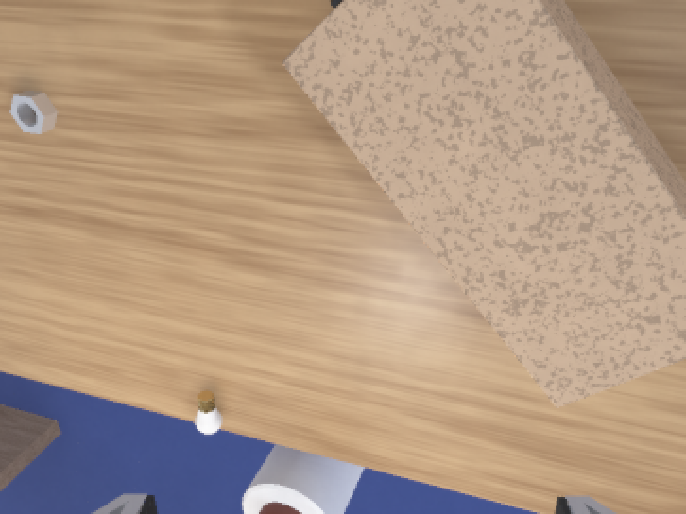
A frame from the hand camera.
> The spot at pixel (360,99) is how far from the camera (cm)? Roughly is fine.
Around 31 centimeters.
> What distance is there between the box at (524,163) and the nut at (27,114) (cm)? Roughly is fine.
Around 36 centimeters.
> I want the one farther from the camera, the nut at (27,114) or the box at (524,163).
The nut.
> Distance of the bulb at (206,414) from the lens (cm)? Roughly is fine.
Around 53 centimeters.
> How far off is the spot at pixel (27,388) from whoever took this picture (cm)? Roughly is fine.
Around 225 centimeters.
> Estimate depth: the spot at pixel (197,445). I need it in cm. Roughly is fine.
Around 206 centimeters.
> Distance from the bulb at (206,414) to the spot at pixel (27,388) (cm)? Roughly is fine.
Around 201 centimeters.
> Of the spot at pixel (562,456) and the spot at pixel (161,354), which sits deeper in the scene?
The spot at pixel (161,354).
